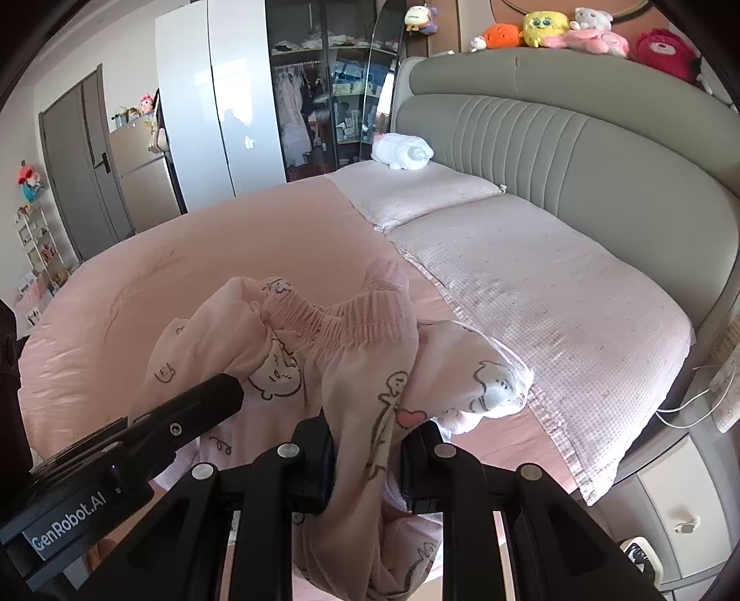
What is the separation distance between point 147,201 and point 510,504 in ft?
7.007

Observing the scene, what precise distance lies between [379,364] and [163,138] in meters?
2.002

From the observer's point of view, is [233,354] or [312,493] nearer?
[312,493]

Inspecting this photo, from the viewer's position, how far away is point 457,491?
0.219ft

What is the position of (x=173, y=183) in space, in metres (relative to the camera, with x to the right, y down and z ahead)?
(-1.268, -0.899, 1.380)

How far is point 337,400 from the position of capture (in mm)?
99

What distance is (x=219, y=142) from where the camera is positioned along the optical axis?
4.494ft

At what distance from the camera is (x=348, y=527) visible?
0.080 m

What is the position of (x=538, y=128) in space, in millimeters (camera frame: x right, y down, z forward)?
(415, -478, 496)

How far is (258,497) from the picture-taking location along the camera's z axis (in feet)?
0.210

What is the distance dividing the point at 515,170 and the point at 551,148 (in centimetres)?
12.0

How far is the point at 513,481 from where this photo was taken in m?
0.072

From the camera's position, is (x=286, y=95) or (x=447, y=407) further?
(x=286, y=95)

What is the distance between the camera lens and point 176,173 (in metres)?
1.342

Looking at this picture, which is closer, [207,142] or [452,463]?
[452,463]

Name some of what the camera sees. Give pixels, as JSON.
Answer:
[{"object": "rolled white towel", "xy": [403, 150]}, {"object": "pillow", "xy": [416, 194]}, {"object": "pale mat", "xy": [532, 278]}, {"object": "bed", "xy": [231, 259]}]

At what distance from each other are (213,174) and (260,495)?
6.579ft

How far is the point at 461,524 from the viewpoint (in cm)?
5.5
